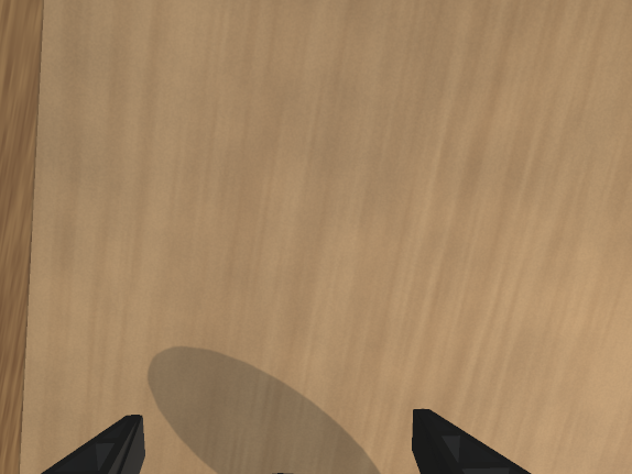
Q: Estimate depth: the spot at <589, 75>. I need it in cm. Roughly is fine. Return JSON.
A: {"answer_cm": 20}
Q: What's nearer the camera in this picture, the spot at <553, 462> or the spot at <464, 17>? Return JSON.
A: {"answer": "spot at <464, 17>"}
Q: Along the viewing direction, how far away is the spot at <172, 167>? I need it in cm. Roughly is fine. Return JSON.
A: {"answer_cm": 20}
Q: Find out if the spot at <263, 215> is farther than 10 centimeters from the camera
Return JSON.
A: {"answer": true}
Q: Along the viewing direction, how far away is the spot at <177, 285>? I need it in cm. Roughly is fine. Return JSON.
A: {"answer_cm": 21}
Q: Distance from the spot at <263, 215> to the spot at <553, 462>? I need it in cm. Roughly is fine. Return JSON.
A: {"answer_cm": 14}
